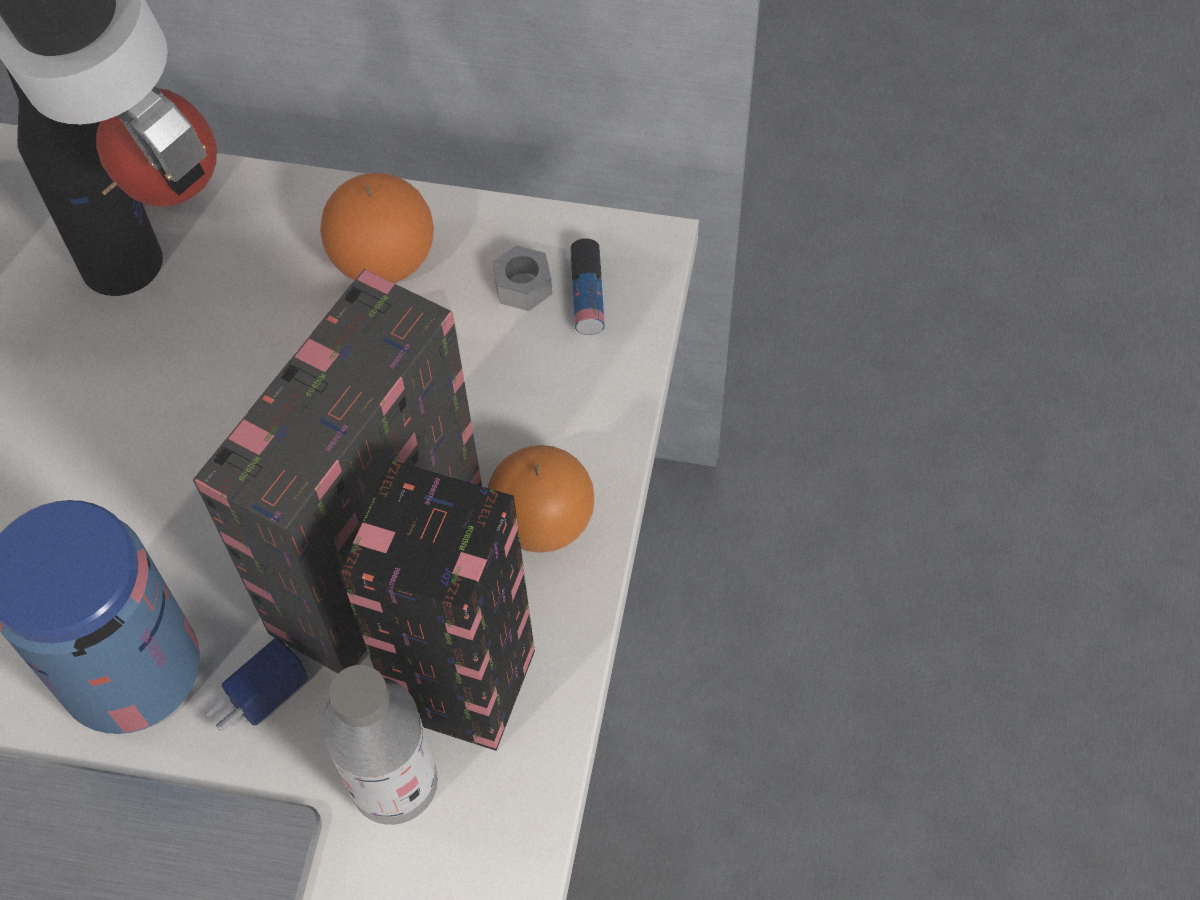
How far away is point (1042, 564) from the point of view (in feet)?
6.32

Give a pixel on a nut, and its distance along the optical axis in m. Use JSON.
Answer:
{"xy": [519, 265], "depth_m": 1.146}

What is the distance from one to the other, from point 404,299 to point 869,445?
121.0cm

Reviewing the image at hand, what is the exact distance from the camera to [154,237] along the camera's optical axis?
114.8 cm

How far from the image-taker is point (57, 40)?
0.83m

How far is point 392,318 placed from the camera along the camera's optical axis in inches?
35.00

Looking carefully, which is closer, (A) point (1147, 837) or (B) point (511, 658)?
(B) point (511, 658)

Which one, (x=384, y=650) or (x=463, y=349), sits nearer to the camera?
(x=384, y=650)

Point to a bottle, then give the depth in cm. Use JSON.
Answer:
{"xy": [79, 207], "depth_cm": 106.4}

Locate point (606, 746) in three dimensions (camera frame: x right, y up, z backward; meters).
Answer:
(0.007, -0.339, -1.822)

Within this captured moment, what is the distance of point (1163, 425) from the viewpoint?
2.02 meters

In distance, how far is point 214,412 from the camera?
1.10 meters

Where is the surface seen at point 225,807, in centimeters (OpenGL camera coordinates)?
(-22.2, -21.2, -94.6)

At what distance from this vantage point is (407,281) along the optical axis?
3.783 ft

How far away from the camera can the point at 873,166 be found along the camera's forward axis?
7.362ft

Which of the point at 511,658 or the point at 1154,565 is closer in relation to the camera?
the point at 511,658

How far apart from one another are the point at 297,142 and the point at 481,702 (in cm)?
86.6

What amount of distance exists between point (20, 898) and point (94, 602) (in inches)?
7.70

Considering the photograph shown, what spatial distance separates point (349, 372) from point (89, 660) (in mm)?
216
